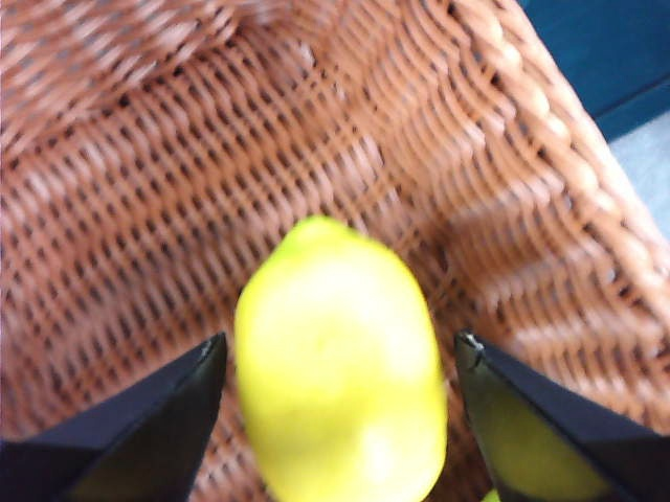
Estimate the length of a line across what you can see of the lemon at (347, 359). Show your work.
Real size ≈ 5.3 cm
Edges: (237, 359), (439, 359)
Apparent size = 439 - 237 = 202 px
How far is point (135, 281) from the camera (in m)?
0.166
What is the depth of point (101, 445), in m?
0.066
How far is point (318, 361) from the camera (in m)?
0.111
